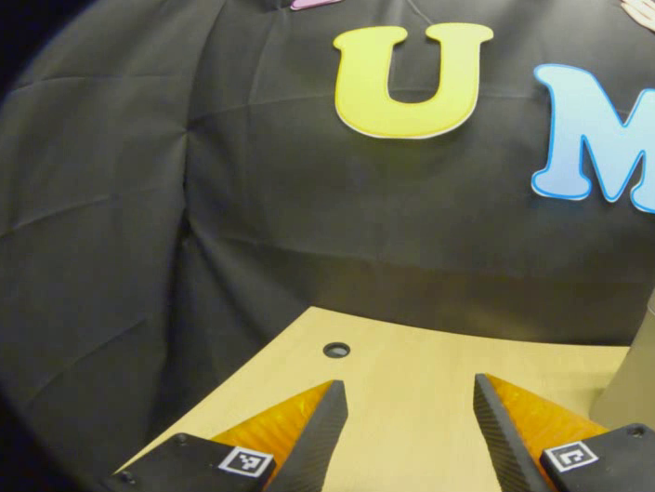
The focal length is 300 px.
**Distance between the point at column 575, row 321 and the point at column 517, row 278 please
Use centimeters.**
Approx. 19.1 cm

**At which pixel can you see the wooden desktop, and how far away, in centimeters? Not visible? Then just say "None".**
column 405, row 468, 31.1 cm

